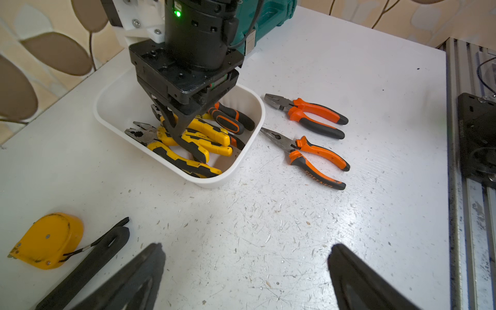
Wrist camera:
[request] Which direction, left or right, would the dark tool handle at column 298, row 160 travel in this view if relocated to the gripper's other side?
[reply] left
[request] From the viewpoint of someone looking out from the camera, is the white storage box at column 123, row 102 on their left or right?
[reply] left
